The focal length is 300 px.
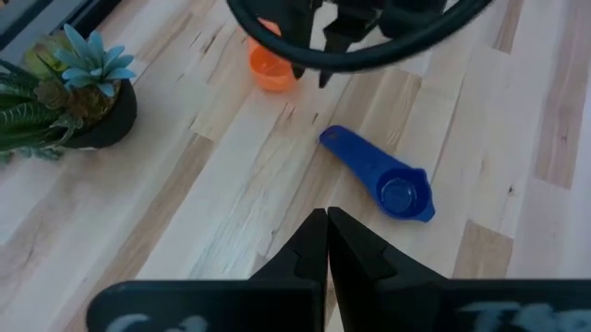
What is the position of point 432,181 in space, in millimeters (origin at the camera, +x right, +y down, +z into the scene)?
(139, 12, 309)

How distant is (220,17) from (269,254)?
309 millimetres

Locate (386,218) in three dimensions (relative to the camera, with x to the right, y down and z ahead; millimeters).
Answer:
(87, 48, 295)

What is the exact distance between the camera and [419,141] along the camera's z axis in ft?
1.069

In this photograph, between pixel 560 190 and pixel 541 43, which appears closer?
pixel 560 190

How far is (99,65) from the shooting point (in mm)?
252

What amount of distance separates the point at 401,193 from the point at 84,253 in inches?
12.23

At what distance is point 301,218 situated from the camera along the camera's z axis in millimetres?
295

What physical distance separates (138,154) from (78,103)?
0.087 meters

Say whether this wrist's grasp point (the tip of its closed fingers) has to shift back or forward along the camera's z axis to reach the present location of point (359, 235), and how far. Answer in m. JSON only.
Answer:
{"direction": "back", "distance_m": 0.029}

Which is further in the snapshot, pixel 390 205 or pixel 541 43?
pixel 541 43

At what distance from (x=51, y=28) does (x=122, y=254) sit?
0.296 meters

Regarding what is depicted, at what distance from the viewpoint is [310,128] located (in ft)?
1.086

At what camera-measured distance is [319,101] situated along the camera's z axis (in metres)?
0.344

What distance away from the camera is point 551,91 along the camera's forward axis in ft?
1.147

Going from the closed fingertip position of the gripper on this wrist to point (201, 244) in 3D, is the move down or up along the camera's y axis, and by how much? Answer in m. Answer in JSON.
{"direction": "down", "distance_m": 0.053}

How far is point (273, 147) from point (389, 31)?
0.541 ft

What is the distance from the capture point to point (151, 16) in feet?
1.284

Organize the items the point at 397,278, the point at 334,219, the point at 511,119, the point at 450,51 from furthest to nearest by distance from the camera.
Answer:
the point at 450,51 → the point at 511,119 → the point at 334,219 → the point at 397,278

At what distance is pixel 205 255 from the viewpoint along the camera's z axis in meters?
0.282

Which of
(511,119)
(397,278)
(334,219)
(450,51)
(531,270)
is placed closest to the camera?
(397,278)

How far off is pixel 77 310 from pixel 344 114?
1.054 ft

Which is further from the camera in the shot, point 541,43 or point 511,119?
point 541,43

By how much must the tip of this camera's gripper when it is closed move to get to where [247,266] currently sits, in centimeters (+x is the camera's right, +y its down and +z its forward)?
(-5.8, 7.1, 16.9)

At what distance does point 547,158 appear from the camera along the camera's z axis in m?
0.318

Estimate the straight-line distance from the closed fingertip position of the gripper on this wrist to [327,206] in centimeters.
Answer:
19.1

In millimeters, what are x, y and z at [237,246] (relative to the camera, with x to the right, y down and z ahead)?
(-58, 74, 285)
